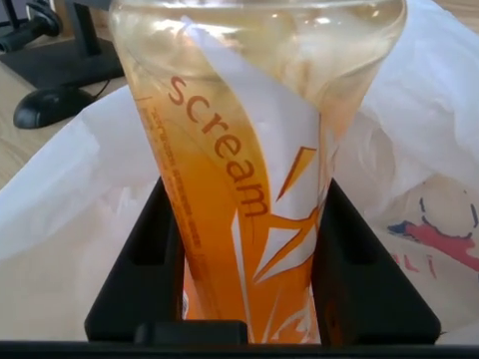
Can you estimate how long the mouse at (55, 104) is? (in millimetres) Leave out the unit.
85
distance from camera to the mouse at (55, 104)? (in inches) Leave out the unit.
14.0
